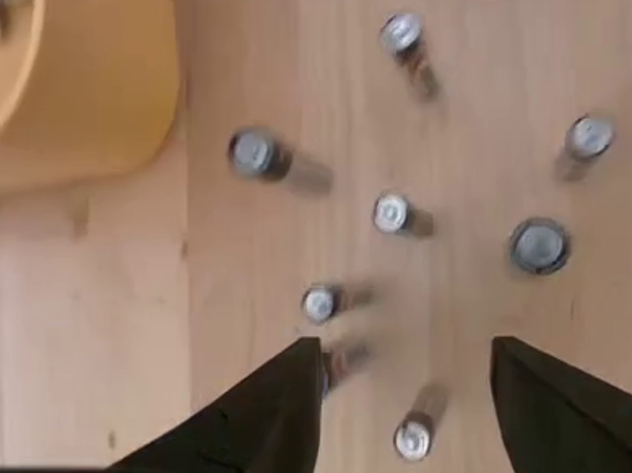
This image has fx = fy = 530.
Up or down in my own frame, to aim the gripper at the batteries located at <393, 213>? It's up.
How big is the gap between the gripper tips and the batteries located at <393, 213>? Around 45 millimeters to the batteries located at <393, 213>.
